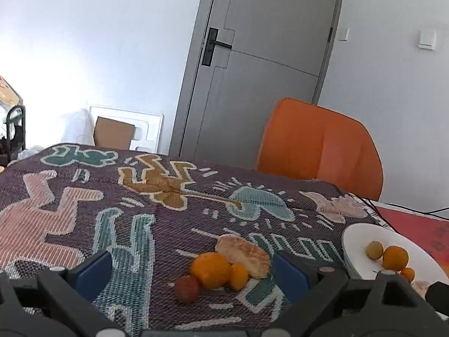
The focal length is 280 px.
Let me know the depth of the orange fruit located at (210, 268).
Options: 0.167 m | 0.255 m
0.255 m

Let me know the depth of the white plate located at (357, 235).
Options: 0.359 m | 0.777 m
0.359 m

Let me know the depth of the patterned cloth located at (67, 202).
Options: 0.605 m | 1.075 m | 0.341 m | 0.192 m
0.341 m

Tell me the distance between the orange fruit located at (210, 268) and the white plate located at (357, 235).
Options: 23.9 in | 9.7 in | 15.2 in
9.7 in

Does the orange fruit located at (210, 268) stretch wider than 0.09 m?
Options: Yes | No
No

